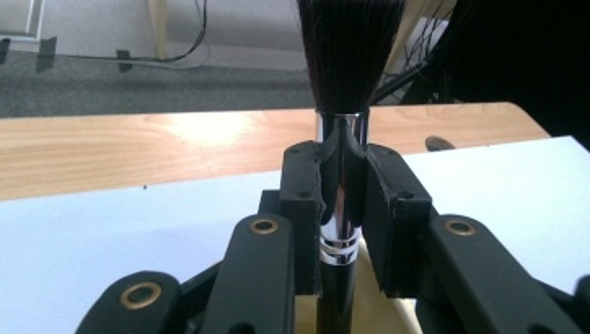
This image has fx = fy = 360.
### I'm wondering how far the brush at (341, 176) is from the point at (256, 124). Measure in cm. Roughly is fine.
30 cm

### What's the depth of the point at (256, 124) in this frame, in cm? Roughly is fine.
38 cm

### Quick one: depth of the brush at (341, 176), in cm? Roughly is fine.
9 cm

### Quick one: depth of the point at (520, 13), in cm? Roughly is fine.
119 cm

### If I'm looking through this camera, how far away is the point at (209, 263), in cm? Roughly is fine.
24 cm

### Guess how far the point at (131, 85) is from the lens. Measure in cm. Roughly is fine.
131 cm

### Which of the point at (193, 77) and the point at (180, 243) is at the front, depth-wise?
the point at (180, 243)

